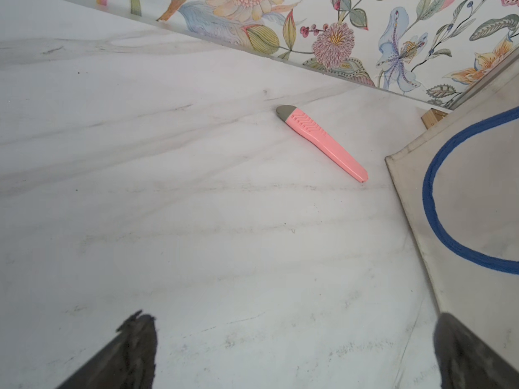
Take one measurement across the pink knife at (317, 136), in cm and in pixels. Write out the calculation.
True size: about 15.6 cm
Opposite edges: (280, 105), (367, 178)
Size in the image = sqrt((367 - 280)^2 + (178 - 105)^2) = 114 px
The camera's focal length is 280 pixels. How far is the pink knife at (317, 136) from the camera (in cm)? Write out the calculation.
Distance from the camera = focal length * true size / size in the image = 280 * 15.6 / 114 = 38.3 cm
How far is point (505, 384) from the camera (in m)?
0.065
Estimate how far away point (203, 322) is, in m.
0.219
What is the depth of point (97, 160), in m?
0.243
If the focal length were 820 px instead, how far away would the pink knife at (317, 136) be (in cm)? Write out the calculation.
Distance from the camera = focal length * true size / size in the image = 820 * 15.6 / 114 = 112.2 cm
